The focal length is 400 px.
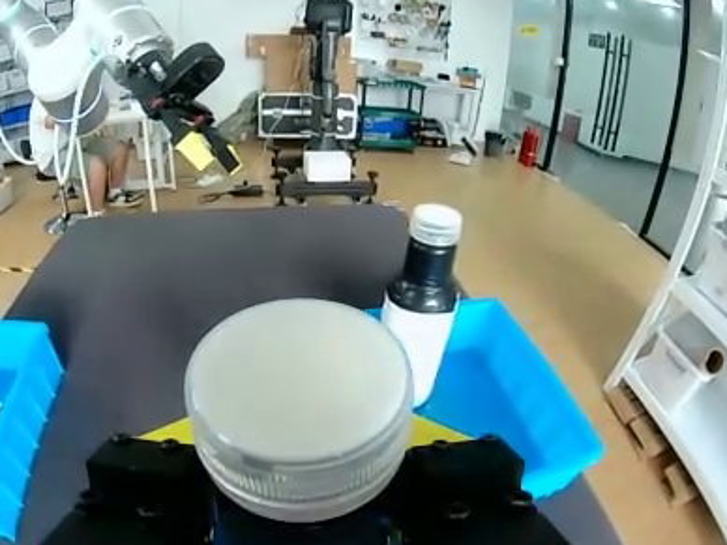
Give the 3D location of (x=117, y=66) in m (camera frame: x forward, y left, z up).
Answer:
(0.387, 0.310, 0.268)

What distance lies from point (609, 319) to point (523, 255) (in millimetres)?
696

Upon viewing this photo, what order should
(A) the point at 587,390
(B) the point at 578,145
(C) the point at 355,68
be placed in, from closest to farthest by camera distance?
1. (A) the point at 587,390
2. (C) the point at 355,68
3. (B) the point at 578,145

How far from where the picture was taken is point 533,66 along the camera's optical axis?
3.869 meters

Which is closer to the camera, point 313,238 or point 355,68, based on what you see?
point 313,238

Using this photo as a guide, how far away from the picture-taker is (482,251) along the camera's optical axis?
7.589 ft

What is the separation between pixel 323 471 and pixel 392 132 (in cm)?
420.7

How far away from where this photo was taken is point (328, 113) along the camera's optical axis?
7.964ft

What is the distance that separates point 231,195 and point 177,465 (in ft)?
9.147

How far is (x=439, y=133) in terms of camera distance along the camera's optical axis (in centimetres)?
420.1

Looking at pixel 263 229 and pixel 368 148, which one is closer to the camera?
pixel 263 229

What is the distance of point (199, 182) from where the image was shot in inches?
110.82

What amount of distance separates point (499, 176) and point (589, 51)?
5.570ft

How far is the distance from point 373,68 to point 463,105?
3.897 ft

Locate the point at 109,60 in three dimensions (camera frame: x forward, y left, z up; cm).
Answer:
(38.4, 32.4, 28.0)

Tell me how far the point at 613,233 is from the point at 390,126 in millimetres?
2430

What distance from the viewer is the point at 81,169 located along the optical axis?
5.868ft

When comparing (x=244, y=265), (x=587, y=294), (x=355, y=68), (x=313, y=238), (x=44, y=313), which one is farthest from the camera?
(x=355, y=68)

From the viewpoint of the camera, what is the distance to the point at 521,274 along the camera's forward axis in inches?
84.57

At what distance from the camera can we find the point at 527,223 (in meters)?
2.732

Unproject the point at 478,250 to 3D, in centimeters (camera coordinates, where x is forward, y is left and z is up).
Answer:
(232.6, -69.7, 13.3)

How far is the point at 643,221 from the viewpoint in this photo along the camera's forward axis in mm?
2803

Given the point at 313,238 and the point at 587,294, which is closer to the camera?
the point at 313,238
